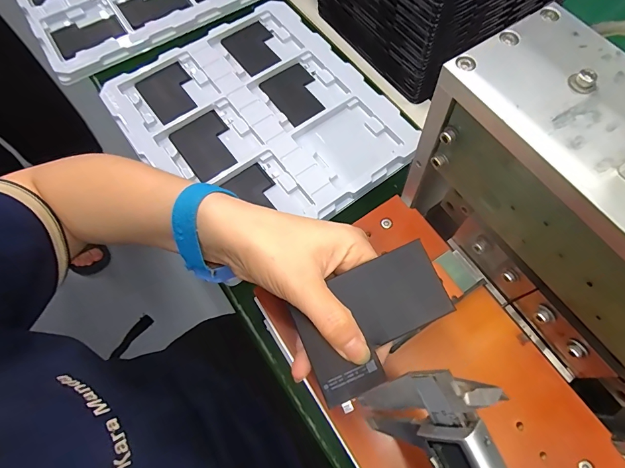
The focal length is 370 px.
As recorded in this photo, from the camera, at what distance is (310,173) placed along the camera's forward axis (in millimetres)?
423

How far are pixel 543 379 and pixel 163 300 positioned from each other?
4.047 ft

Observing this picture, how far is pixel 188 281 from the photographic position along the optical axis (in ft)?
4.28

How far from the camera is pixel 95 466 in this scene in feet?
0.68

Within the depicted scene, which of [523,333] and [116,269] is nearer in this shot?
[523,333]

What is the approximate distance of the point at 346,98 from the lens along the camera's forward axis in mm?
457

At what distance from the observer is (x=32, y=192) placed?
0.31 metres

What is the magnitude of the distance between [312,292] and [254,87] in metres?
0.36

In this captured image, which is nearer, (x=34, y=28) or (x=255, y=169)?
(x=255, y=169)

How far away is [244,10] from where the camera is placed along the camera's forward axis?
536mm

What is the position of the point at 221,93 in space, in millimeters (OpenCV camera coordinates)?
(-113, -178, 474)

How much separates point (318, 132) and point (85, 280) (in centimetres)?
107.3

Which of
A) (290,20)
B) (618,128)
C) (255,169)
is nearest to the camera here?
(618,128)

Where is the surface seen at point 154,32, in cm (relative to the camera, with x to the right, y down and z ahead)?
(-21.8, -28.4, 53.1)

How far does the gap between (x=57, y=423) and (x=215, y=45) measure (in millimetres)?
470

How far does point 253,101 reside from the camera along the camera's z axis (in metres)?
0.47

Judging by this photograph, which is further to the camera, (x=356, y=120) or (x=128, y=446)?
(x=356, y=120)

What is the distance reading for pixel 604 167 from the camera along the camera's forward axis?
0.15m

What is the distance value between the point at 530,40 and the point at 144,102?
0.47 metres

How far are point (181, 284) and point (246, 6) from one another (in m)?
0.97

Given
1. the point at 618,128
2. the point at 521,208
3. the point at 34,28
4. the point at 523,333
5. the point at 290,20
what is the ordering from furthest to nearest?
the point at 34,28, the point at 290,20, the point at 523,333, the point at 521,208, the point at 618,128

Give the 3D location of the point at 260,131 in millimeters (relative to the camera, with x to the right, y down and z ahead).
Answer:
(-60, -124, 449)

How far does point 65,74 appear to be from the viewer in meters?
0.52
